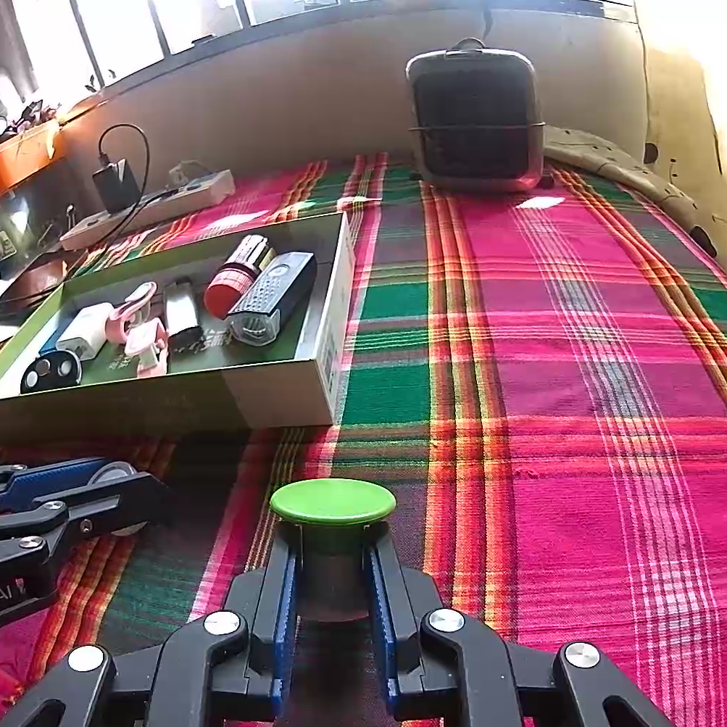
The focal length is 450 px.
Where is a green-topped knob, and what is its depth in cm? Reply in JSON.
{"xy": [323, 501], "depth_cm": 11.2}
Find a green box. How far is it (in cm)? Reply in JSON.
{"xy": [219, 387], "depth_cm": 17.4}
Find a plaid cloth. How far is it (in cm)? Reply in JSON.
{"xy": [605, 456], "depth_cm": 14.3}
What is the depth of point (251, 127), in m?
0.521
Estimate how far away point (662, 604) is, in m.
0.101
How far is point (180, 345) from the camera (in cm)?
24.8
